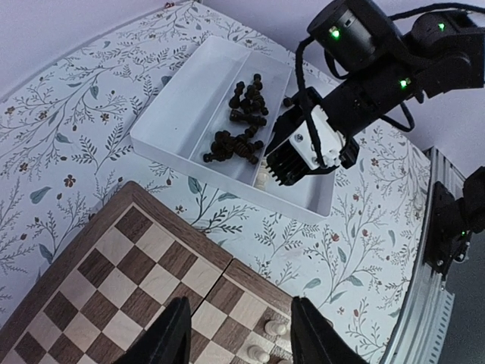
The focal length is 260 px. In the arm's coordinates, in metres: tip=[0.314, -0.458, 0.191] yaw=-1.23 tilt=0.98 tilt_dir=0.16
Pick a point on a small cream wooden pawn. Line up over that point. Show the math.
Small cream wooden pawn: at (256, 353)
Where the gripper would land: (199, 309)
Offset right in the image ~ 0.058 m
Offset up in the image ~ -0.046 m
Image right, in the arm's axes = (cos(yaw), sin(yaw)) = (cos(-1.23), sin(-1.23)) = (0.334, -0.942)
Image up, in the arm's axes = (-sin(yaw), cos(yaw)) = (0.942, 0.334)
Move = offset right * image right + offset up * image up = 0.058 * (0.334, -0.942) + (-0.046) * (0.942, 0.334) = (-0.024, -0.070) m
Goal = tip + move = (0.314, -0.458) + (-0.024, -0.070) = (0.290, -0.528) m
Distance to move = sqrt((-0.024)**2 + (-0.070)**2) = 0.074 m
Lined up to begin with (within 0.02 m)? 0.074 >= 0.02, so no
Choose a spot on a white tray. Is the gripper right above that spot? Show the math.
White tray: at (172, 134)
Where the gripper would land: (199, 309)
Offset right in the image ~ -0.049 m
Offset up in the image ~ 0.217 m
Image right, in the arm's axes = (cos(yaw), sin(yaw)) = (cos(-1.23), sin(-1.23)) = (0.334, -0.942)
Image up, in the arm's axes = (-sin(yaw), cos(yaw)) = (0.942, 0.334)
Move = offset right * image right + offset up * image up = -0.049 * (0.334, -0.942) + 0.217 * (0.942, 0.334) = (0.188, 0.119) m
Goal = tip + move = (0.314, -0.458) + (0.188, 0.119) = (0.502, -0.339) m
Distance to move = sqrt(0.188**2 + 0.119**2) = 0.222 m
Lined up (within 0.02 m)? 0.222 >= 0.02, so no
